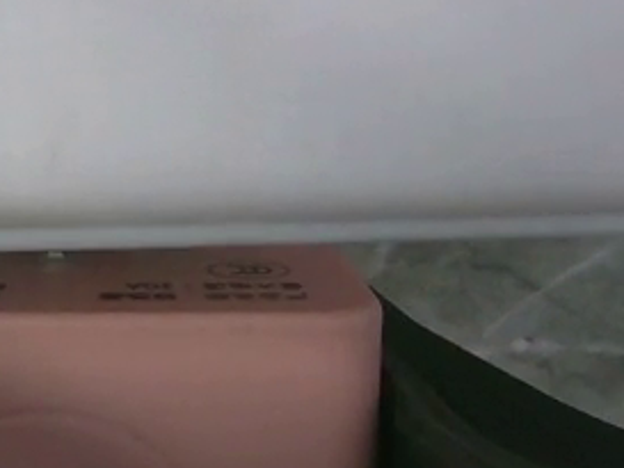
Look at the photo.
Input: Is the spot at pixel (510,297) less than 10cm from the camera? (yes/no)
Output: no
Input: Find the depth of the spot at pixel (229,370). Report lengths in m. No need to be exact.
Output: 0.09m
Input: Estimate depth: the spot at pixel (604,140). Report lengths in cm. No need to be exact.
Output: 8cm
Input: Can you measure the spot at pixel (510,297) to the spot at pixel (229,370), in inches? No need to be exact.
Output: 5in
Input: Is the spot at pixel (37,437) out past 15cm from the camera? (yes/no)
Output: no
